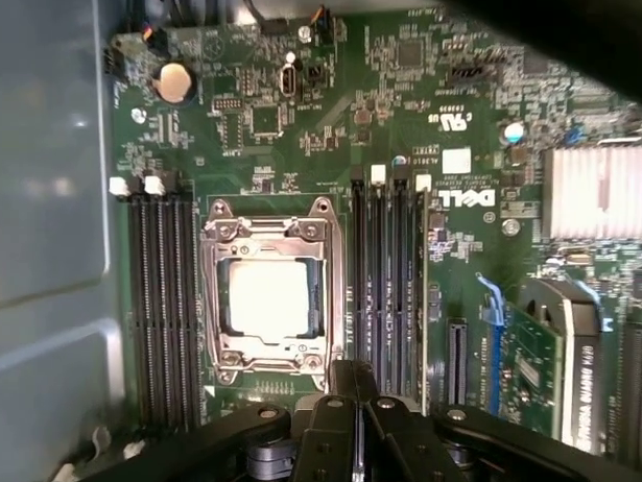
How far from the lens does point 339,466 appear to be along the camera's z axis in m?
0.083

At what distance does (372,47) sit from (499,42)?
0.060m

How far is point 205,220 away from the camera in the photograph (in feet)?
0.735

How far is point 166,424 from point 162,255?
0.102 metres

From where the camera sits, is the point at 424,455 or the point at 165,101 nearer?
the point at 424,455

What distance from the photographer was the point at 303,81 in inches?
8.26

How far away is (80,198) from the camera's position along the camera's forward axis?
20.9 cm

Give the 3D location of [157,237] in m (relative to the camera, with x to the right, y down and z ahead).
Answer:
(-0.090, -0.002, 0.226)

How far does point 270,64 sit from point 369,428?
0.586ft

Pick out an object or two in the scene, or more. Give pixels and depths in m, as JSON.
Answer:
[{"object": "finned heatsink", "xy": [598, 192], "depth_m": 0.185}, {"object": "socket", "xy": [265, 295], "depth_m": 0.218}, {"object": "metal retention bracket", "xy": [220, 235], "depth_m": 0.219}]

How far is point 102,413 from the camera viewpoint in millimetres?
233

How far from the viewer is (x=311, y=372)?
0.224 meters

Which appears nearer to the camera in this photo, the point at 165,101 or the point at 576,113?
the point at 576,113

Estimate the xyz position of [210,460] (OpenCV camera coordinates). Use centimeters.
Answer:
(-2.5, 4.9, 9.1)

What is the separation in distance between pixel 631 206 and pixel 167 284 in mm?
235

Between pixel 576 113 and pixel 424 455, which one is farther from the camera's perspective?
pixel 576 113

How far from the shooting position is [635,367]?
19.3cm

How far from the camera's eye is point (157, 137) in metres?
0.225
